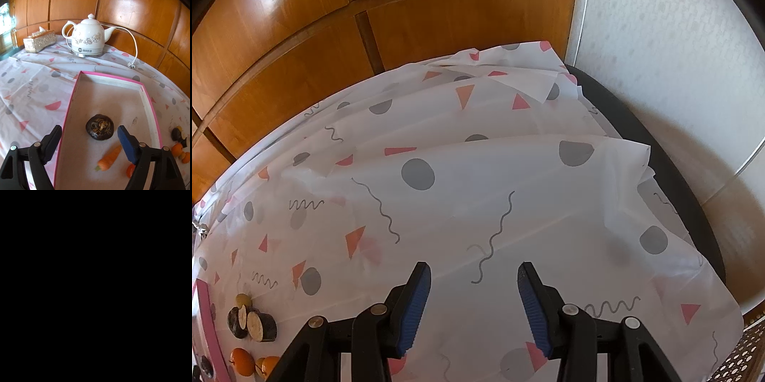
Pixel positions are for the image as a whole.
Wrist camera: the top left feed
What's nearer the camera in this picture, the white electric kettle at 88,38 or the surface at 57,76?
the surface at 57,76
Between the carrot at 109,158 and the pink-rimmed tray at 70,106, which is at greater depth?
the pink-rimmed tray
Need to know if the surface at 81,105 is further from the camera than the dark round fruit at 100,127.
yes
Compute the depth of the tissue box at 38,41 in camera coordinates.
33.6 centimetres
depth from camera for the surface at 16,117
13.7 centimetres
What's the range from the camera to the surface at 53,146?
7.2 centimetres
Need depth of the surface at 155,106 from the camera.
23.6 centimetres
